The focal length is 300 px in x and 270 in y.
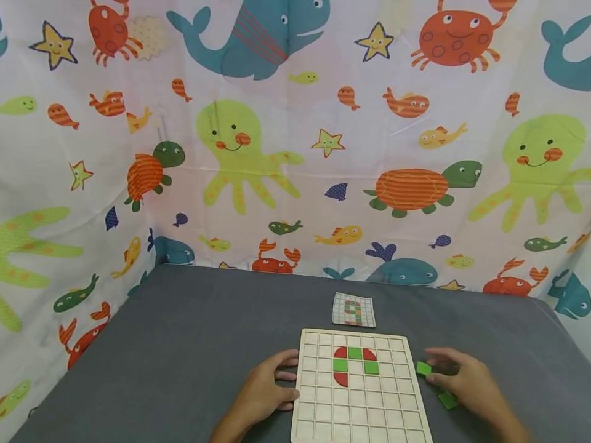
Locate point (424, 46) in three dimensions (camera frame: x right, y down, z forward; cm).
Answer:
(21.4, -32.2, 48.4)

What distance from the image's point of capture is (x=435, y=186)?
0.613 meters

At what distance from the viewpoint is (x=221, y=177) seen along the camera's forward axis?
26.47 inches

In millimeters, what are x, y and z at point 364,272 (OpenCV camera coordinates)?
(178, 147, 761)

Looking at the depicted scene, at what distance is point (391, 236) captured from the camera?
2.293 ft

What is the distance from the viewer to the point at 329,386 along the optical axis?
21.19 inches

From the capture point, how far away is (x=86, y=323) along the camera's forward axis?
0.606m

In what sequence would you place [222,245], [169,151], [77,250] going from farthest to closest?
[222,245]
[169,151]
[77,250]

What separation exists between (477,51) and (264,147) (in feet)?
1.354

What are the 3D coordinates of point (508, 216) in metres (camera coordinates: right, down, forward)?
(0.466, -0.011, 0.631)

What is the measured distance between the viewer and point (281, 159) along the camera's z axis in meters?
0.625

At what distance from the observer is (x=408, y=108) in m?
0.540

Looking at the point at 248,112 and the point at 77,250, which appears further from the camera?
the point at 248,112

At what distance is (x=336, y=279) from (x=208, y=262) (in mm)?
351

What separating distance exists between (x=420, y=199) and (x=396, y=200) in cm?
5.1

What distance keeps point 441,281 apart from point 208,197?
2.039 ft

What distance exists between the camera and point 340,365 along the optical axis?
0.571 metres

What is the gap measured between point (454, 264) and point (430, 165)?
0.980ft

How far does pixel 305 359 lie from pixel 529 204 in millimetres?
583

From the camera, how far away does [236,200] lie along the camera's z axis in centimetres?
70.4

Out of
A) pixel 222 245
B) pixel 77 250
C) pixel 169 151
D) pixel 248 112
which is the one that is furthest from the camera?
pixel 222 245

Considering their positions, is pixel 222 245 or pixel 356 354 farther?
pixel 222 245

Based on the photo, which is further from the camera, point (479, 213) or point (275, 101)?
point (479, 213)
